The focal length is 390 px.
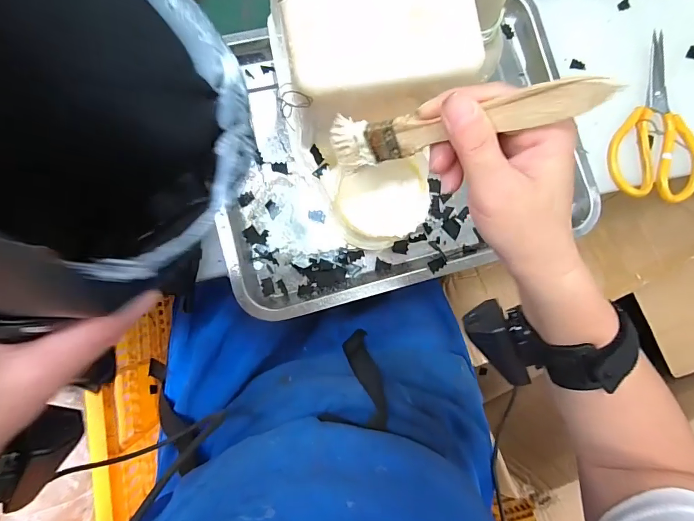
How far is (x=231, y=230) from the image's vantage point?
375 mm

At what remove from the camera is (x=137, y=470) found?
0.534 meters

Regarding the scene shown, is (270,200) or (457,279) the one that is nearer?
(270,200)

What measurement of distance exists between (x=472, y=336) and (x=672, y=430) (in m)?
0.137

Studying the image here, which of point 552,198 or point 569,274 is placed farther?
point 569,274

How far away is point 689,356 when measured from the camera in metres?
0.601

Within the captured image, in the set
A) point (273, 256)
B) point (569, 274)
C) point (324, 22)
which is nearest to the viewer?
point (569, 274)

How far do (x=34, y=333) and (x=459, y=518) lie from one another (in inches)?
8.90

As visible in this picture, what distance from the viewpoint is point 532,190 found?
191 millimetres

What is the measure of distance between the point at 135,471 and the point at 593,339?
583mm

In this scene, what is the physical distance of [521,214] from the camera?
0.194 metres

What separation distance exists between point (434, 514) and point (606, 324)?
0.485 ft

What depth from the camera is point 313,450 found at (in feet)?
0.874

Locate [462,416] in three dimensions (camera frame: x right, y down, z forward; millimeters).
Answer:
(127, 171, 425)

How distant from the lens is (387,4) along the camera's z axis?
9.90 inches

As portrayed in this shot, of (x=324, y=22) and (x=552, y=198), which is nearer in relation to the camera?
(x=552, y=198)

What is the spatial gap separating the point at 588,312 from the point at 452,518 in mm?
139

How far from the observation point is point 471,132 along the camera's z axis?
18.7 centimetres

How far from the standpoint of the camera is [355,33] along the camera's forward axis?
9.88 inches

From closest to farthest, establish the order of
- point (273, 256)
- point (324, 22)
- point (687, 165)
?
point (324, 22) < point (273, 256) < point (687, 165)

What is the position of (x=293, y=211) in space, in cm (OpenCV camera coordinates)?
(-5.5, -5.1, 39.8)

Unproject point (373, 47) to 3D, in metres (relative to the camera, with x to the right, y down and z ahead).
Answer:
(0.017, -0.139, 0.252)

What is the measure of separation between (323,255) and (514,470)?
0.455 metres
